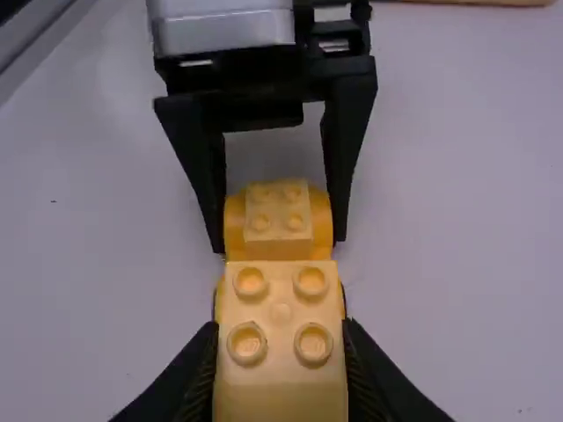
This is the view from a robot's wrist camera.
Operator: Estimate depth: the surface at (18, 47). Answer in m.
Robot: 0.300 m
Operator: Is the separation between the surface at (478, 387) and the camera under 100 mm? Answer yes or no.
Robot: no
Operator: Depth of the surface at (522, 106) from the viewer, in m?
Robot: 0.268 m
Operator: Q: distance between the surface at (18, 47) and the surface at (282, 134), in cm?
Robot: 25.2 cm
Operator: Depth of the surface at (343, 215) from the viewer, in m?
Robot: 0.172 m
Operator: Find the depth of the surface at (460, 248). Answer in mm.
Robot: 196 mm
